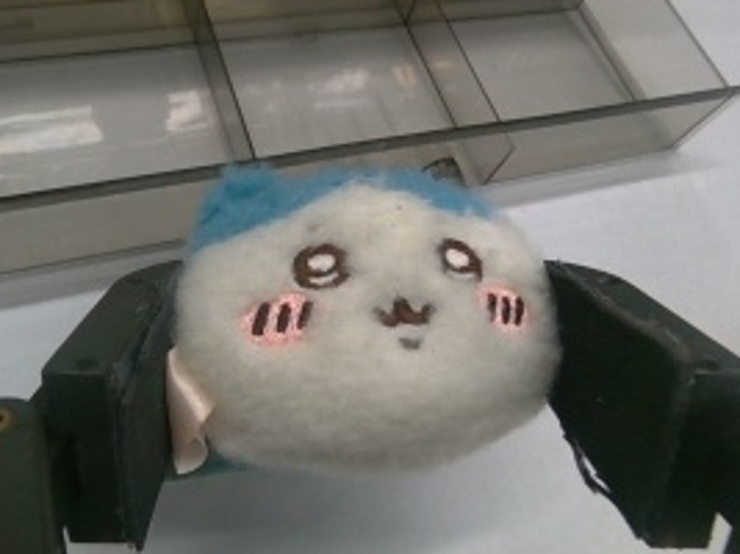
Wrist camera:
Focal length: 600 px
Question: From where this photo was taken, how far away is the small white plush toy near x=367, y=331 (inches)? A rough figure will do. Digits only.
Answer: 3

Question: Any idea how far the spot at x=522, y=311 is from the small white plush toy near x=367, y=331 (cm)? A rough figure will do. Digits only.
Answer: 2

